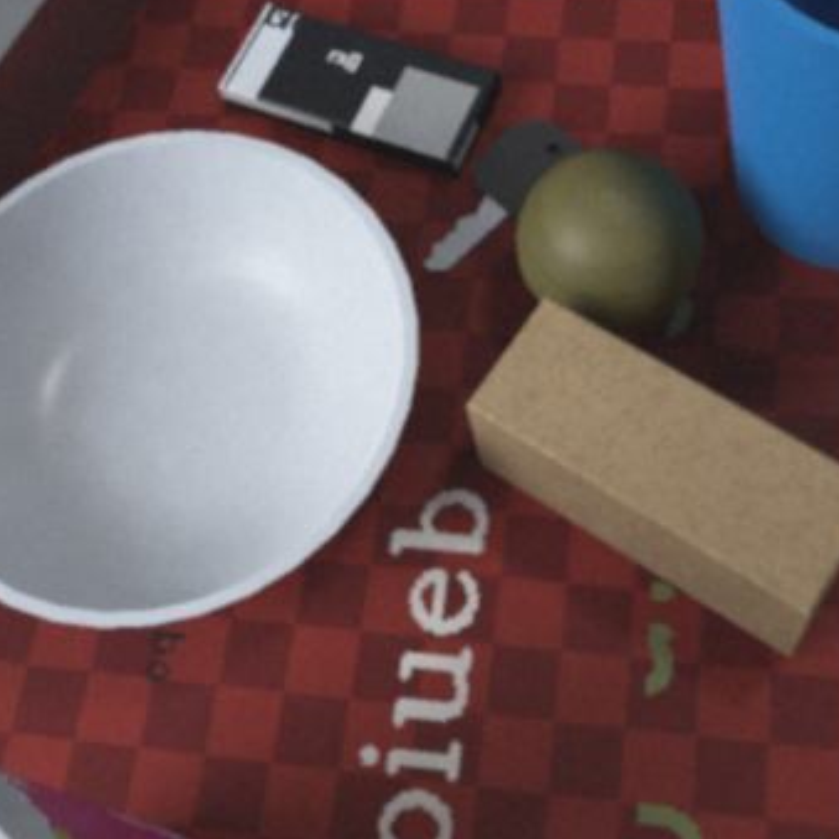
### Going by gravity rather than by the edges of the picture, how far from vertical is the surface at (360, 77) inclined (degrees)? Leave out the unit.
90

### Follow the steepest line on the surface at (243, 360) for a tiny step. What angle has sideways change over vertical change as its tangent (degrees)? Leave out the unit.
90

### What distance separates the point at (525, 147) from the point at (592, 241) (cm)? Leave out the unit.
6.3

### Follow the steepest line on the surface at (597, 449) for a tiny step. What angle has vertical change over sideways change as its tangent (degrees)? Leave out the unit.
0

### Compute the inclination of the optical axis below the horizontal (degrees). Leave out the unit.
67

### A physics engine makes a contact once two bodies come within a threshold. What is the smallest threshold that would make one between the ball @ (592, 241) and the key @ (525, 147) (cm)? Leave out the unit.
0.7

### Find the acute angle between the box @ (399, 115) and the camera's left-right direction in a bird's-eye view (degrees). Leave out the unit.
24

